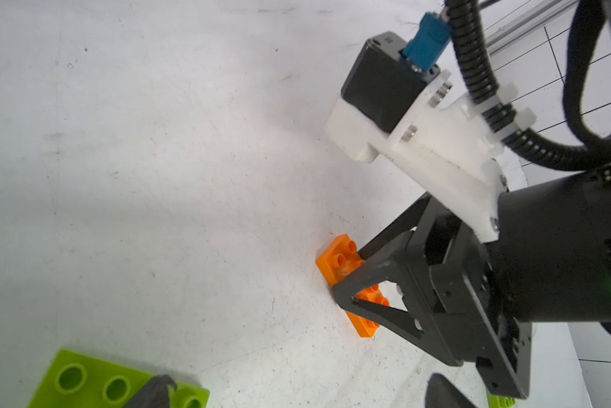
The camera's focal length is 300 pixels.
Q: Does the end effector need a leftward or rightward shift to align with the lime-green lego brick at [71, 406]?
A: left
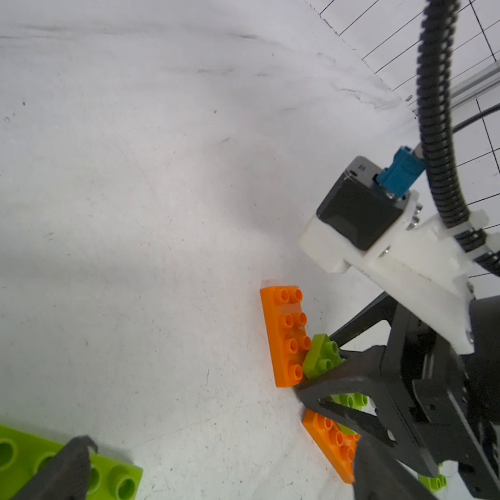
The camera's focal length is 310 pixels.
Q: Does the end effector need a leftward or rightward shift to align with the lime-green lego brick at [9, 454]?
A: left
